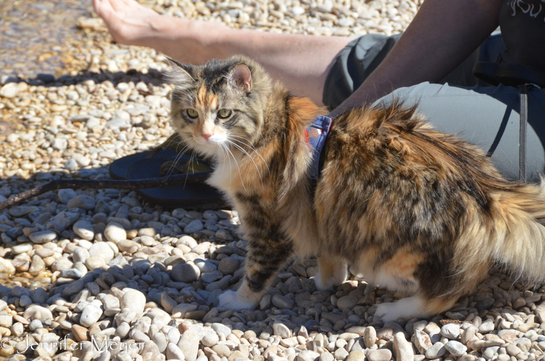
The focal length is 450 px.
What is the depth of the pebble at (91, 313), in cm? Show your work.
Edges: (99, 301), (81, 325)
Physical size ≈ 13.7 cm
Size in the image = sqrt((99 - 81)^2 + (325 - 301)^2) = 30 px
Depth = focal length * physical size / size in the image = 450 * 13.7 / 30 = 205.5 cm
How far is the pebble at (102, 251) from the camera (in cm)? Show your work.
Edges: (90, 247), (113, 256)
Physical size ≈ 14.8 cm
Size in the image = sqrt((113 - 90)^2 + (256 - 247)^2) = 25 px
Depth = focal length * physical size / size in the image = 450 * 14.8 / 25 = 266.4 cm
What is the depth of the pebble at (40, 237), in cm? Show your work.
Edges: (30, 239), (56, 234)
Physical size ≈ 16.3 cm
Size in the image = sqrt((56 - 30)^2 + (239 - 234)^2) = 26 px
Depth = focal length * physical size / size in the image = 450 * 16.3 / 26 = 282.1 cm
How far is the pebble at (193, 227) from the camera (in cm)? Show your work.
Edges: (183, 230), (202, 224)
Physical size ≈ 13.2 cm
Size in the image = sqrt((202 - 183)^2 + (230 - 224)^2) = 20 px
Depth = focal length * physical size / size in the image = 450 * 13.2 / 20 = 297.0 cm
